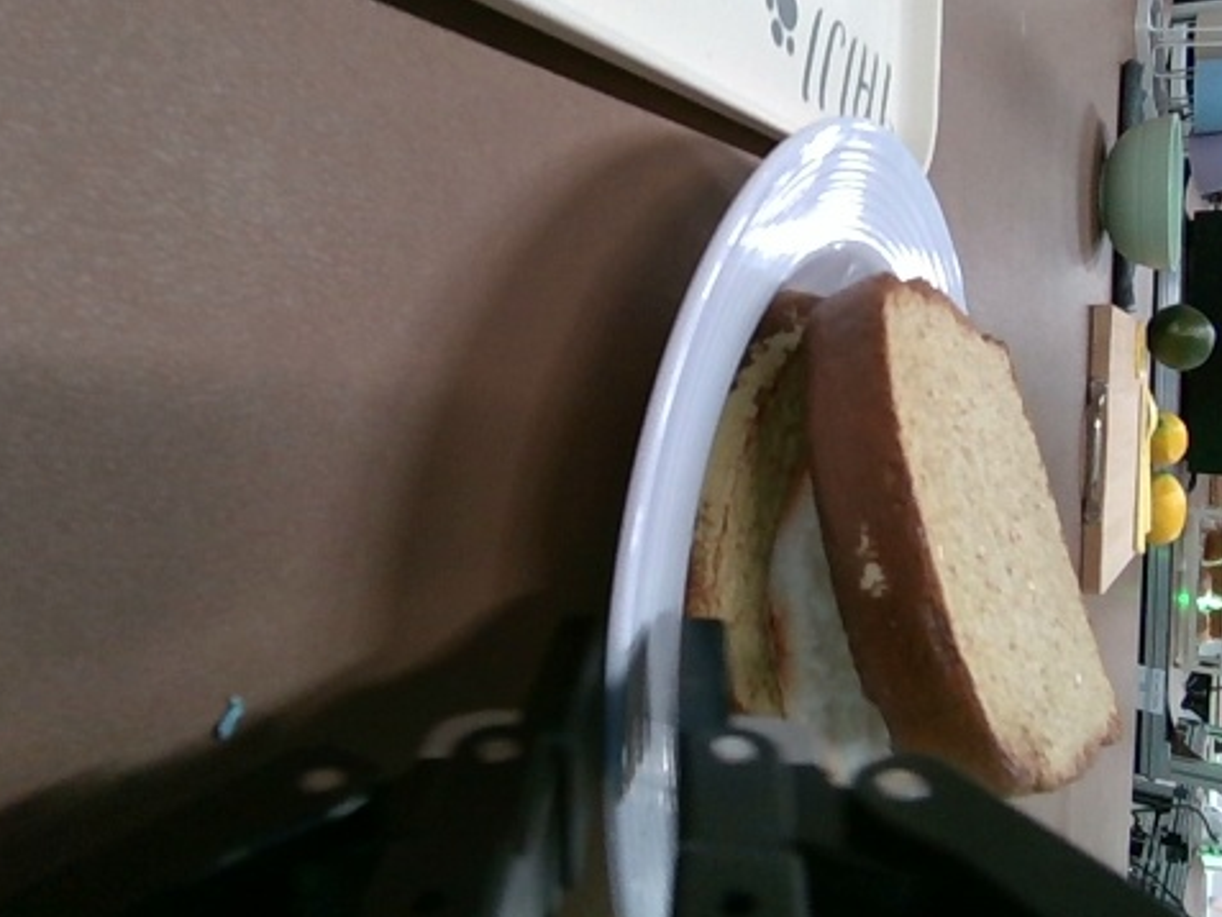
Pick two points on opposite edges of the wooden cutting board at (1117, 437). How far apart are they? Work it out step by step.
True span: about 23.1 cm
Opposite edges: (1112, 581), (1123, 312)
Apparent span = sqrt((1123 - 1112)^2 + (581 - 312)^2) = 269 px
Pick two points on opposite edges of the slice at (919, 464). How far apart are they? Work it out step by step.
True span: about 9.7 cm
Opposite edges: (864, 283), (1019, 793)
Apparent span = sqrt((1019 - 864)^2 + (793 - 283)^2) = 533 px
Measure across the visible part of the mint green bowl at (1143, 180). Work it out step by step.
True span: about 11.7 cm
Opposite edges: (1142, 121), (1142, 265)
Apparent span = 265 - 121 = 144 px
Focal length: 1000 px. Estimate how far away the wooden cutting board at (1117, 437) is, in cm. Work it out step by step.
Depth = focal length * true span / apparent span = 1000 * 23.1 / 269 = 85.9 cm
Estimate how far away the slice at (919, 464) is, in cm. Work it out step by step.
Depth = focal length * true span / apparent span = 1000 * 9.7 / 533 = 18.2 cm
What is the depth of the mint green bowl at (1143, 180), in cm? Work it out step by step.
Depth = focal length * true span / apparent span = 1000 * 11.7 / 144 = 81.2 cm
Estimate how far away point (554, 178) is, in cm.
18.5
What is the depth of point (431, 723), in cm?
16.1
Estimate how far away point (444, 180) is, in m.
0.160
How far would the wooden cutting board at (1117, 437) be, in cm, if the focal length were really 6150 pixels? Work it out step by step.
Depth = focal length * true span / apparent span = 6150 * 23.1 / 269 = 528.1 cm
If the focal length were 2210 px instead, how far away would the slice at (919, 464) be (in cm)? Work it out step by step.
Depth = focal length * true span / apparent span = 2210 * 9.7 / 533 = 40.2 cm
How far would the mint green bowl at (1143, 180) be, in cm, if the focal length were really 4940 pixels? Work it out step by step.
Depth = focal length * true span / apparent span = 4940 * 11.7 / 144 = 401.4 cm
